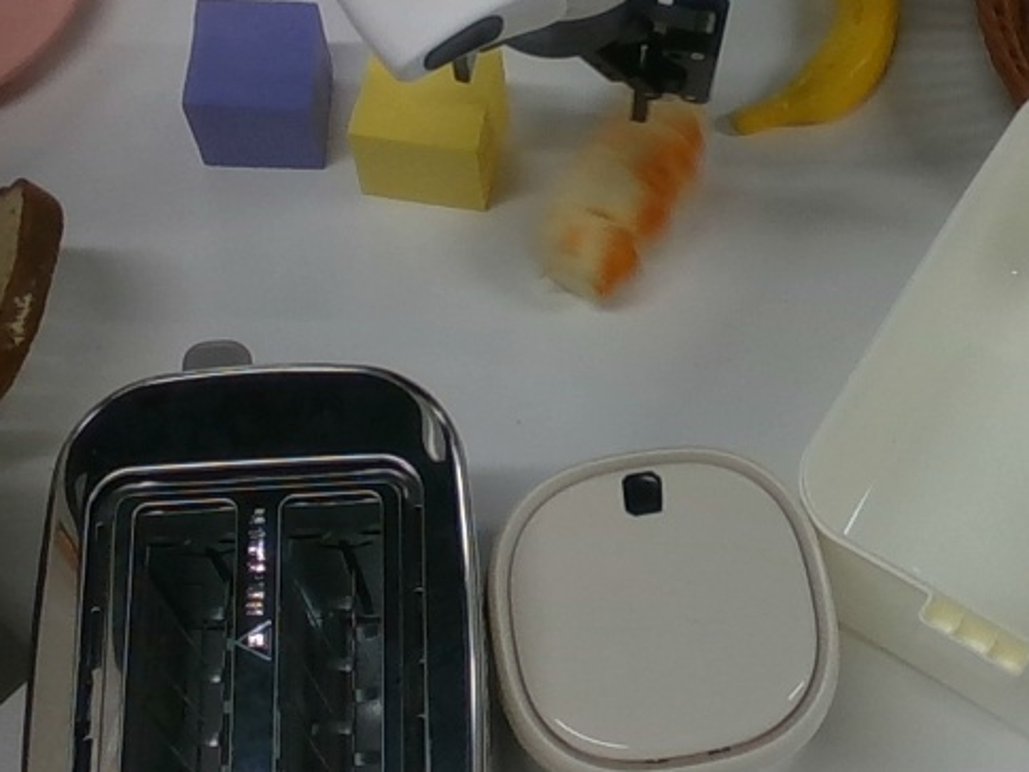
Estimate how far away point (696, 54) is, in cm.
76.5
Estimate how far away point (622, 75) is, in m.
0.795
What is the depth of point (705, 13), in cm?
76.5
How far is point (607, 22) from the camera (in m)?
0.716
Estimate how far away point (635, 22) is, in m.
0.756
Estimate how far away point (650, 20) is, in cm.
76.5
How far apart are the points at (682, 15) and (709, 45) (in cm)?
1.6
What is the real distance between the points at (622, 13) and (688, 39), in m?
0.049
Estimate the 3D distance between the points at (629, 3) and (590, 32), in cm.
1.9
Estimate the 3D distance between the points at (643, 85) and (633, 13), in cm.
7.8
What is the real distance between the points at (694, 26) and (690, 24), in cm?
0.2
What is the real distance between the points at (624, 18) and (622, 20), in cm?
0.1
